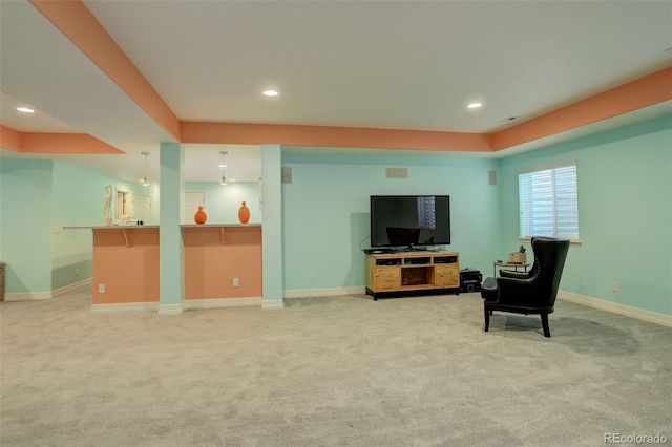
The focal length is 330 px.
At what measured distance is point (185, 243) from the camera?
475 cm

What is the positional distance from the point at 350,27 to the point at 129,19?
4.94ft

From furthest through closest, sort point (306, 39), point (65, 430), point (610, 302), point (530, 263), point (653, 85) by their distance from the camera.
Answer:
point (530, 263), point (610, 302), point (653, 85), point (306, 39), point (65, 430)

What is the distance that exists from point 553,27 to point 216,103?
129 inches

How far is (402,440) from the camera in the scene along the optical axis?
1.78 metres

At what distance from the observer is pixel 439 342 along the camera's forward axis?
3.21 m

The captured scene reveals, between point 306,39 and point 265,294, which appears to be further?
point 265,294

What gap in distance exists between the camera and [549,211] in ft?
16.8

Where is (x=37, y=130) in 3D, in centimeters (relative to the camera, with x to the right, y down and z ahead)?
(-433, -135, 479)

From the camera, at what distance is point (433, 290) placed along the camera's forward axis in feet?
17.3

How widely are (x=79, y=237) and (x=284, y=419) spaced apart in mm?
6308

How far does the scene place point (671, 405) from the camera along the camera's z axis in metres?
2.06

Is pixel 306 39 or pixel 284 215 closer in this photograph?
pixel 306 39

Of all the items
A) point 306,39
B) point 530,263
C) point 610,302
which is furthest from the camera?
point 530,263

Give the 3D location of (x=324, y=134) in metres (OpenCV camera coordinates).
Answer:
(-0.16, -1.29, 4.80)

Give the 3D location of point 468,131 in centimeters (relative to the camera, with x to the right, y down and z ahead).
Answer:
(212, -146, 527)

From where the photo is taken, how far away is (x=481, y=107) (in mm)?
4121

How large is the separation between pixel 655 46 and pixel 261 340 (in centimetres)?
432

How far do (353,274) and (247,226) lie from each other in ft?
6.25

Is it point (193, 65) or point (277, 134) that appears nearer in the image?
point (193, 65)

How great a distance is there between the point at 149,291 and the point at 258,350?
8.37 ft

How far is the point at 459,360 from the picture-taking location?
2791 millimetres

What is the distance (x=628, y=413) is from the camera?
6.51 feet
